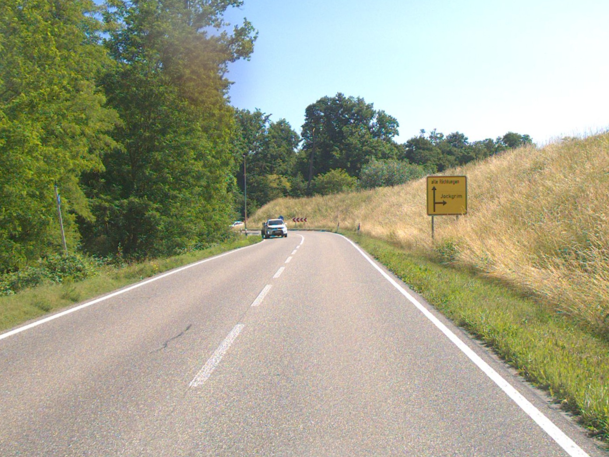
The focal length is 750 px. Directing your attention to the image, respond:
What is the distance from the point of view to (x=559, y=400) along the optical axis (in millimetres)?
6186

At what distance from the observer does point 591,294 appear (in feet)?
35.8

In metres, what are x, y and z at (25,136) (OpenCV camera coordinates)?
(-6.45, -2.03, 17.75)

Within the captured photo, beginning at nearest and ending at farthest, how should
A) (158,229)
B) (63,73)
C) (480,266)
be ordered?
(480,266), (63,73), (158,229)

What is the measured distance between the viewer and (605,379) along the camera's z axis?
21.3 ft

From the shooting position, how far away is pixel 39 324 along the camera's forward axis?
10.7m

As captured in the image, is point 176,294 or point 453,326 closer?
point 453,326

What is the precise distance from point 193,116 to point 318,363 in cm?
2906

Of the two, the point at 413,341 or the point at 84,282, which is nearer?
the point at 413,341

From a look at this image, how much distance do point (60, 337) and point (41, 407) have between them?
142 inches

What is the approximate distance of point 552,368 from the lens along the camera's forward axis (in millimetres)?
6864

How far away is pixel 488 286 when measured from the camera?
1368cm

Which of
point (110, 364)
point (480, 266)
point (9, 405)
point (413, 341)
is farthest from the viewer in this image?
point (480, 266)

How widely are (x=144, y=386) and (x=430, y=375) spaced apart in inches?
104

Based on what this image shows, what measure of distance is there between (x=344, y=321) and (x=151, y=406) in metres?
5.07

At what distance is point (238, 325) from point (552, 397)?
5.01 m

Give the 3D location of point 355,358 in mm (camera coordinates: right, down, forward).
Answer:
(561, 1346, 8219)

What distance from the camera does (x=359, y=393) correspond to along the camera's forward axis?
660 cm

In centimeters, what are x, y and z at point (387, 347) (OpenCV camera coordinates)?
(96, 130, 867)

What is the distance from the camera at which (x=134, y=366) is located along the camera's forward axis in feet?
25.2

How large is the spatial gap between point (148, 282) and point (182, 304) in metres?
4.70

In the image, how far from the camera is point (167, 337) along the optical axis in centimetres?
950

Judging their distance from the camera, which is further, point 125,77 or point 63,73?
point 125,77
